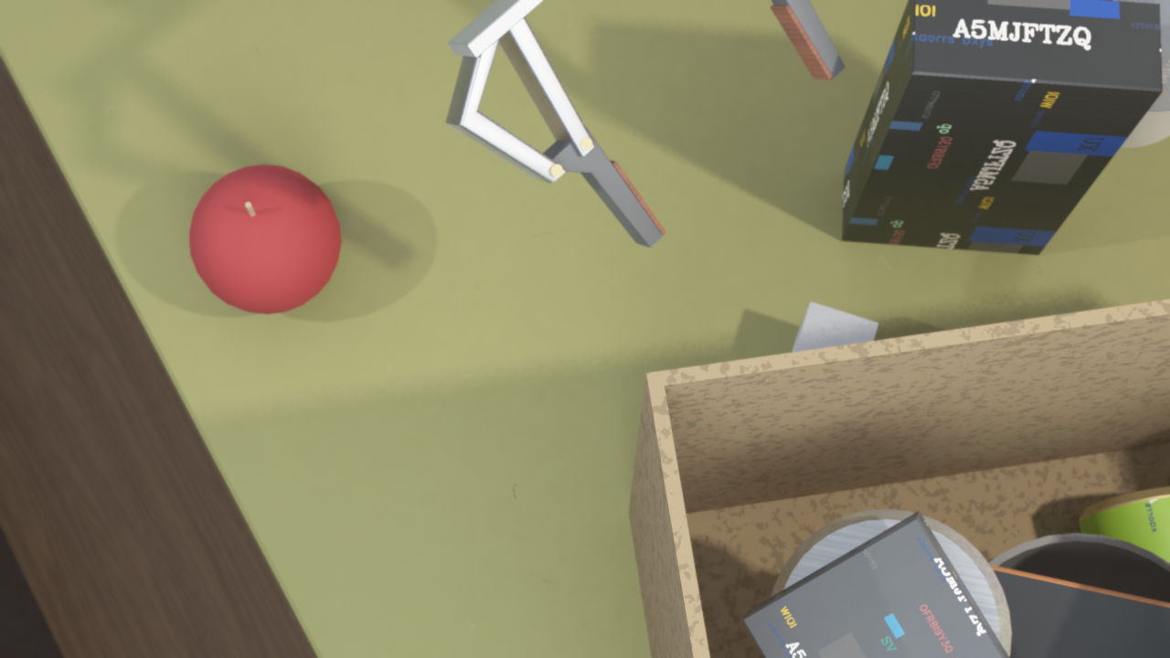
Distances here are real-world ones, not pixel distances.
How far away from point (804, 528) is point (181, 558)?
88.1cm

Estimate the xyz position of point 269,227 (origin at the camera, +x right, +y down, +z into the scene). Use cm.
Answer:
(-13.5, -4.4, 70.4)

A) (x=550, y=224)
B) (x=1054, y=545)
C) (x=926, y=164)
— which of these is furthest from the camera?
(x=550, y=224)

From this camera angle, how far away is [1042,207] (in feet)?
2.333

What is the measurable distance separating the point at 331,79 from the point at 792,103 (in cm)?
22.2

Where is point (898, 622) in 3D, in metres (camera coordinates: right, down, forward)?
(0.104, 0.097, 0.542)

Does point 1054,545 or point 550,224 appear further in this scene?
point 550,224

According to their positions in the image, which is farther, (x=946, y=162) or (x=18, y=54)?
(x=18, y=54)

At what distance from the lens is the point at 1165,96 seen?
0.729 metres

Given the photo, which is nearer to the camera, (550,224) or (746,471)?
(746,471)

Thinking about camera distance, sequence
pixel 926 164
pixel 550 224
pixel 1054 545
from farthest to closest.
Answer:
pixel 550 224 > pixel 926 164 > pixel 1054 545

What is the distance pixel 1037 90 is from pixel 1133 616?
0.196 metres

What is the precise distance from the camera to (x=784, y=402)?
1.839 ft

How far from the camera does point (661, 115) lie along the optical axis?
2.581ft

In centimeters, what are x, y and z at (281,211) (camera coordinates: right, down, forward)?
(-13.0, -5.1, 70.7)

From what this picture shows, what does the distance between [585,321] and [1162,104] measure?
27.7 cm

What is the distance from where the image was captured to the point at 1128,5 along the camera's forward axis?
0.611 meters

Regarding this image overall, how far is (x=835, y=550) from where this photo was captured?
0.585m

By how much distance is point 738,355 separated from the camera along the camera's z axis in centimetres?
75.0

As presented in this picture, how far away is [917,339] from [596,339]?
0.251 metres

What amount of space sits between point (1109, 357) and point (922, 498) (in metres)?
0.175

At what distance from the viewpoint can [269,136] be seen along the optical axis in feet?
2.570

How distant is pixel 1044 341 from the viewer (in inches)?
21.02
